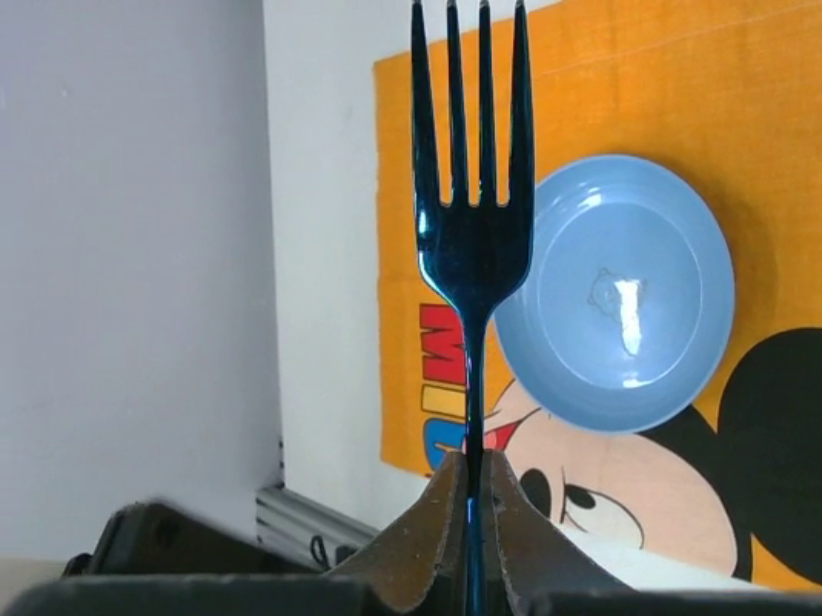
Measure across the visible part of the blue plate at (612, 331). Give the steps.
True span: about 19.2 cm
Opposite edges: (579, 424), (664, 169)
Span in the image = sqrt((664 - 579)^2 + (424 - 169)^2) = 269 px
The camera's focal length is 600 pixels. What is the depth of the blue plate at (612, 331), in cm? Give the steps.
Distance = focal length * true span / span in the image = 600 * 19.2 / 269 = 42.8 cm
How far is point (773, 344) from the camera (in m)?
0.383
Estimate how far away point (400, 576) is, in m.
0.073
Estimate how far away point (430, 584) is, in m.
0.069
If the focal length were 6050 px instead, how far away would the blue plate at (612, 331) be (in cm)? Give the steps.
Distance = focal length * true span / span in the image = 6050 * 19.2 / 269 = 431.8 cm
